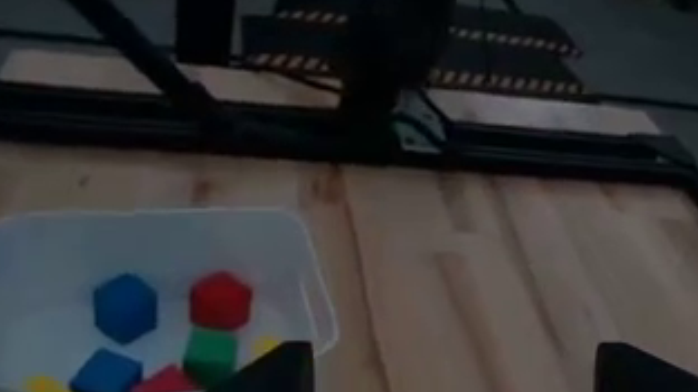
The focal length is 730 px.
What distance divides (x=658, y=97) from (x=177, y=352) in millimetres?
3099

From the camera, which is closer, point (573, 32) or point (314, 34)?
point (314, 34)

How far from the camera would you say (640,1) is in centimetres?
425.8

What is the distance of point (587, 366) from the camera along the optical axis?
20.93 inches

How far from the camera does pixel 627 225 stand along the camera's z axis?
0.705m

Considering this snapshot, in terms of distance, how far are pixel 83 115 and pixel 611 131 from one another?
22.56 inches

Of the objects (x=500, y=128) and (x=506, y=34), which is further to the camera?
(x=506, y=34)

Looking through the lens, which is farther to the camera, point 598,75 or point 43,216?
point 598,75

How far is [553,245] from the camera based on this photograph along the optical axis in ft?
2.152

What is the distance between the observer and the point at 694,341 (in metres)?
0.575

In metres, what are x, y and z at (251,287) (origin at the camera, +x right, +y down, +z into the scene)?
(-0.068, 0.065, 0.516)

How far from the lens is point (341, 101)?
71.7 centimetres

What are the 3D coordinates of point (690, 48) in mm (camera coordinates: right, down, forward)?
(1794, -776, 3752)

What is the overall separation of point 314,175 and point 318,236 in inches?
3.63

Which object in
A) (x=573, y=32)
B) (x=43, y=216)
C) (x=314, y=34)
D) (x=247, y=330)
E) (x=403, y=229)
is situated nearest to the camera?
(x=43, y=216)

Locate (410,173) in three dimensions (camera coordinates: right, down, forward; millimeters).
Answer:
(62, -22, 721)

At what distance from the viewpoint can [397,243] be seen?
0.623 m

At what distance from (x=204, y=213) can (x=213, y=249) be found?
28 mm

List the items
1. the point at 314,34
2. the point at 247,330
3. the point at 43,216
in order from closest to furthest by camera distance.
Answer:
the point at 43,216 < the point at 247,330 < the point at 314,34

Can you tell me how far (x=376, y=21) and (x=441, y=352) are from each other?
29.3 cm

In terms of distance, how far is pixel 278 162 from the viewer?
2.294 feet

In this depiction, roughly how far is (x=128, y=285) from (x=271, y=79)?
38.8cm

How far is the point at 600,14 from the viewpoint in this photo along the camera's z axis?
3947 mm
